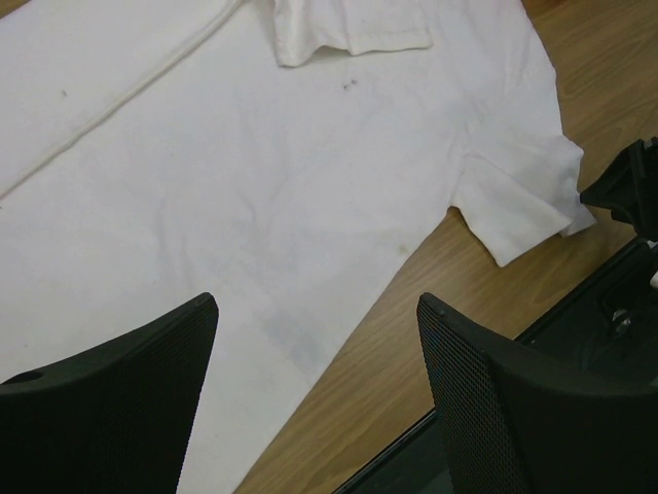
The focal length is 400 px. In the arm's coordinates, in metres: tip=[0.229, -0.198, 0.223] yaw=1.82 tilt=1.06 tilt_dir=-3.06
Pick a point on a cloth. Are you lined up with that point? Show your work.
Cloth: pixel (263, 185)
Where the gripper would land if lowered vertically: (260, 311)
Offset right in the picture ≈ 0.000 m
Offset up in the picture ≈ 0.110 m
Picture right, in the arm's axes = (cos(yaw), sin(yaw)) = (cos(1.82), sin(1.82)) = (-0.247, 0.969)
Picture up, in the arm's axes = (-sin(yaw), cos(yaw)) = (-0.969, -0.247)
Move = offset right × picture right + offset up × picture up = 0.000 × (-0.247, 0.969) + 0.110 × (-0.969, -0.247) = (-0.107, -0.027) m
Goal = tip + move = (0.229, -0.198) + (-0.107, -0.027) = (0.122, -0.225) m
Distance to move = √((-0.107)² + (-0.027)²) = 0.110 m
Lined up (within 0.02 m)? 0.110 ≥ 0.02, so no
